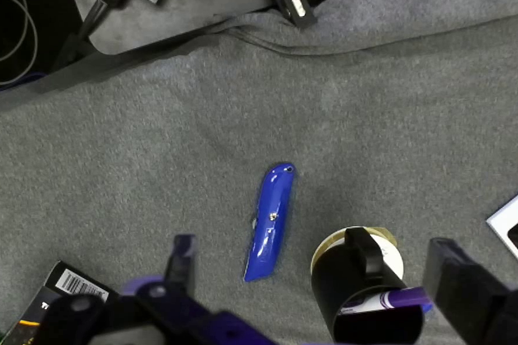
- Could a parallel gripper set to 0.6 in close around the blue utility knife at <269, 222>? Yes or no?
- no
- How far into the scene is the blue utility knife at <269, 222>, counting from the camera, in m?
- 0.46 m
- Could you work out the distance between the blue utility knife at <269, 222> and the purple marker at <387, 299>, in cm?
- 15 cm
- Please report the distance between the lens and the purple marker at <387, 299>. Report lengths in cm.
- 36 cm
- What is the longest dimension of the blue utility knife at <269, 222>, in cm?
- 13 cm
